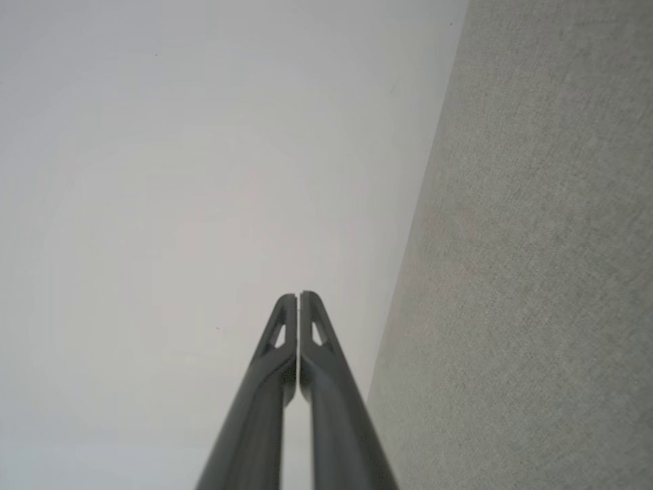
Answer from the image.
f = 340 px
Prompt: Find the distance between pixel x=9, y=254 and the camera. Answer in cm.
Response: 54.2 cm

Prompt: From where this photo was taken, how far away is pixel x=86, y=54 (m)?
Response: 0.435 m

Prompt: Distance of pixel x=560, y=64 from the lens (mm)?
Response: 190 mm

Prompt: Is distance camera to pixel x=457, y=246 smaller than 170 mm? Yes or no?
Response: No

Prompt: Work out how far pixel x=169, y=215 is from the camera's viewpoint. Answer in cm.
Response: 55.9 cm

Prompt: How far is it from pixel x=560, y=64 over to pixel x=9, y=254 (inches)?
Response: 31.0 in

